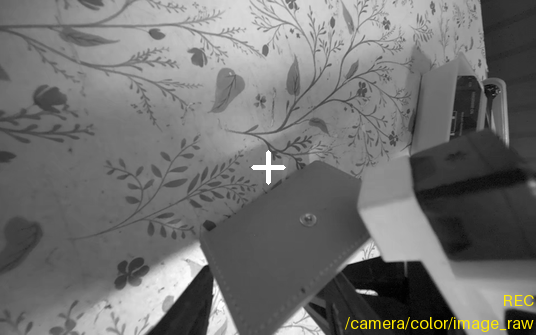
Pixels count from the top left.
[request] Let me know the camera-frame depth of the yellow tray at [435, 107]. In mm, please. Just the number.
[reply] 231
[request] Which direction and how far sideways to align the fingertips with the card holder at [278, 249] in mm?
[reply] 6 right
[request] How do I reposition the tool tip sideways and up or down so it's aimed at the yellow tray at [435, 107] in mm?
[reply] 209 right, then 46 up
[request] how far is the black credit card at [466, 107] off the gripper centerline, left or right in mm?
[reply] 246 right
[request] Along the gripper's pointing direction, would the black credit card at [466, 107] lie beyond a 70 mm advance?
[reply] Yes.
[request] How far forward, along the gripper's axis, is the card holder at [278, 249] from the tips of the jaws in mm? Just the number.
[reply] 8
